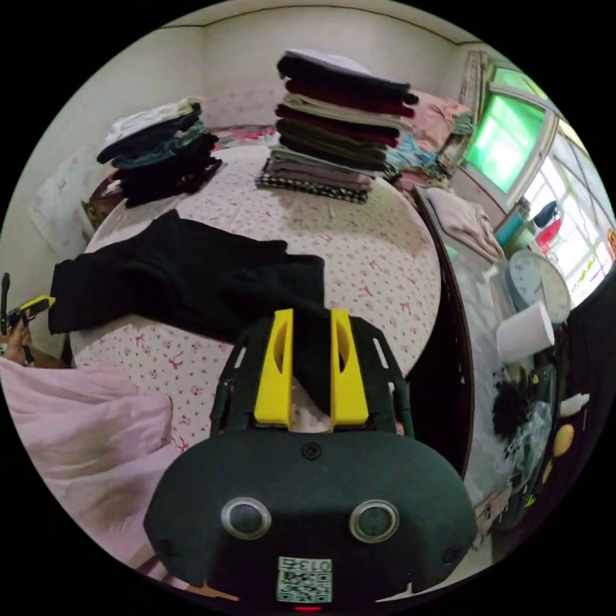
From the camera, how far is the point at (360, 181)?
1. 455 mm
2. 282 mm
1. 455 mm

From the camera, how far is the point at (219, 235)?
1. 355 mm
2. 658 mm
1. 355 mm

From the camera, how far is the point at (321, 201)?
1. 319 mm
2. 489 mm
2. 489 mm

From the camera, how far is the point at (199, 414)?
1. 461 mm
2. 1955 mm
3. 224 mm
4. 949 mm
3. 224 mm

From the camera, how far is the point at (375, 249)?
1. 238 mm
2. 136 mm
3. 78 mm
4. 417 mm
4. 417 mm

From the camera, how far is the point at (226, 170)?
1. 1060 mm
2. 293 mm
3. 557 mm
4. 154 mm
3. 557 mm

